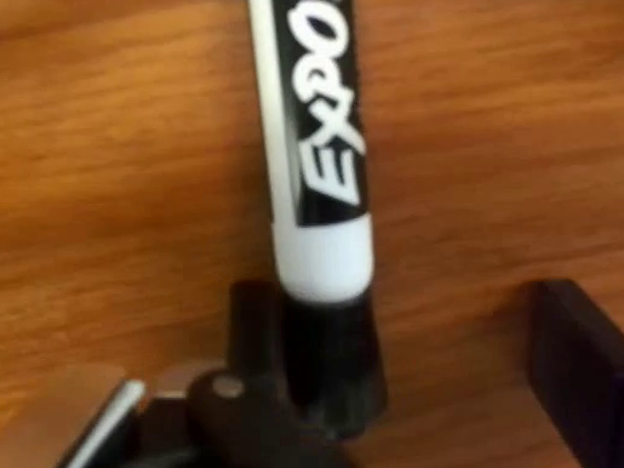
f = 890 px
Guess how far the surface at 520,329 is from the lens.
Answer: ~0.169 m.
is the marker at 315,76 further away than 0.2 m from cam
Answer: No.
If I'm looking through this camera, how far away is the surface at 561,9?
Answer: ~0.154 m.
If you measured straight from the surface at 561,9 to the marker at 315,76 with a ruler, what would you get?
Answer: ~0.045 m.
